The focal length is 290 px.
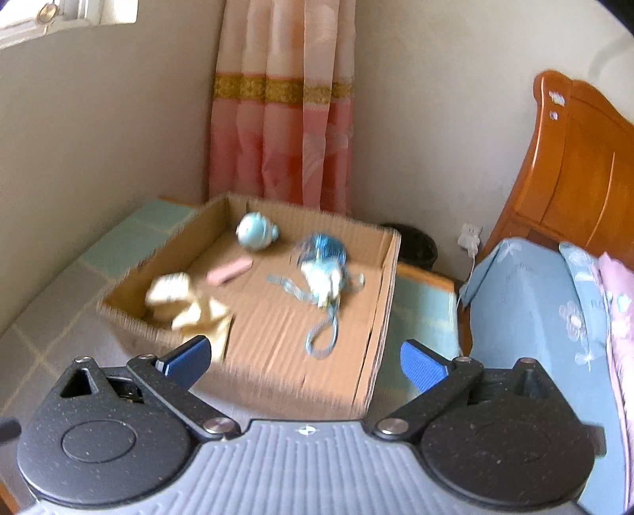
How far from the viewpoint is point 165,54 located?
0.409 metres

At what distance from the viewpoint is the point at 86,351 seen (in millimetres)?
264

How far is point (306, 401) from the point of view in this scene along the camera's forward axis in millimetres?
195

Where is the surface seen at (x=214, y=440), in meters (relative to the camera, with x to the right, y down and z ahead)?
(-0.020, 0.036, 0.053)

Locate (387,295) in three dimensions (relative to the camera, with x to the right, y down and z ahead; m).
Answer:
(0.077, 0.023, 0.282)

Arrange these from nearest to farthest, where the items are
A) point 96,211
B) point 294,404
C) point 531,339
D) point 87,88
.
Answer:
point 294,404, point 87,88, point 96,211, point 531,339

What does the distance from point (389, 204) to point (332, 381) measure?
947 mm

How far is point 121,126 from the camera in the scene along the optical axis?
397mm

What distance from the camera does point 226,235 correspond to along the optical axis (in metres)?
0.428

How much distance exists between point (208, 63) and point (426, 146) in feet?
2.468

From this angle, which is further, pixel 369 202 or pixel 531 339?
pixel 369 202

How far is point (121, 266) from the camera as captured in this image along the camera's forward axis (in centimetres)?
37.1

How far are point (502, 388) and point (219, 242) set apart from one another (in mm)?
402

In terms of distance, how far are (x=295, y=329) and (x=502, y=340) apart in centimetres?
65.6

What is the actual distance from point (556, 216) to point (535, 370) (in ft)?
3.318

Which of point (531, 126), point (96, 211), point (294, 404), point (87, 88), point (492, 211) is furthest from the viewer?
point (492, 211)

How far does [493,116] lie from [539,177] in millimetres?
267

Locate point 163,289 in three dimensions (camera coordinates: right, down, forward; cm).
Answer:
(-15.5, 1.8, 28.6)

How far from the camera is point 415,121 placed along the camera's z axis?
869 mm

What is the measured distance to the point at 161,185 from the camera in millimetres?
568

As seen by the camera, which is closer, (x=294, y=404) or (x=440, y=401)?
(x=440, y=401)

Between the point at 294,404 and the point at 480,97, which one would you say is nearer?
the point at 294,404

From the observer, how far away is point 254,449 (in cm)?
4.9
